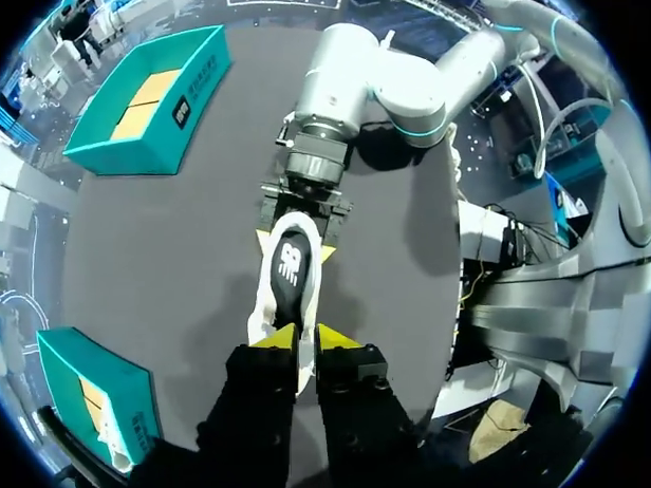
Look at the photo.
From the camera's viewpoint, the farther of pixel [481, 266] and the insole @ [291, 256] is pixel [481, 266].
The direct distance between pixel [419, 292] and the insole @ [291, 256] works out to 25 cm.
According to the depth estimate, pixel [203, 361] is 32 cm from the camera.
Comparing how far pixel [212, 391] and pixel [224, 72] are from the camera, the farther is pixel [224, 72].
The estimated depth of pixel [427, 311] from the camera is 39 cm.
